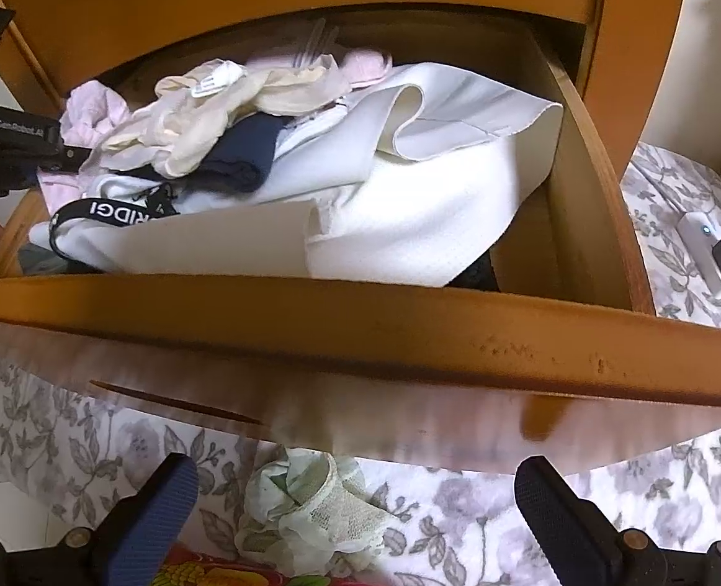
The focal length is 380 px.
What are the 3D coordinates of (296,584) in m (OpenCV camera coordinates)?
(-0.042, 0.190, 0.195)

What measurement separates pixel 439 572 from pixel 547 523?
0.225 metres

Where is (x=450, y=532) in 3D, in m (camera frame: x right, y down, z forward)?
(0.073, 0.185, 0.251)

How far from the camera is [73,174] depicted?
18.8 centimetres

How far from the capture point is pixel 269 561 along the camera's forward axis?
0.730 ft

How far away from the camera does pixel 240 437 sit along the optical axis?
31.2cm

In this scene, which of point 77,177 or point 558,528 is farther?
point 77,177

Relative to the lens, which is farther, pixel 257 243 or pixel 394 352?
pixel 257 243

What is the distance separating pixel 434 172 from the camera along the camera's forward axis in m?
0.150

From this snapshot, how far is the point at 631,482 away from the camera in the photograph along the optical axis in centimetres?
24.2

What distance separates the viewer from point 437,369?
0.060 m

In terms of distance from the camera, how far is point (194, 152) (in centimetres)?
12.7

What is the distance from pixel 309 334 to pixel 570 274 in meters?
0.140

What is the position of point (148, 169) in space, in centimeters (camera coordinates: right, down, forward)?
(-10.1, -6.3, 15.7)

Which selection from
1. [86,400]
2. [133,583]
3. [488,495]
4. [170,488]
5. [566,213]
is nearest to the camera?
[133,583]

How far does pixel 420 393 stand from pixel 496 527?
264mm

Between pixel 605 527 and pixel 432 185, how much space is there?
13.1 cm

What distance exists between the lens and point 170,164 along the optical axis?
0.413 feet

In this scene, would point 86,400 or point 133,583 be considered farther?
point 86,400

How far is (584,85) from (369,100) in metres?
0.132

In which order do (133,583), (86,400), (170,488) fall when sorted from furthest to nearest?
(86,400) > (170,488) > (133,583)

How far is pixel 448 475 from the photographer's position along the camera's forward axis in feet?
0.902

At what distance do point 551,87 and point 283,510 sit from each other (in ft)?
1.094
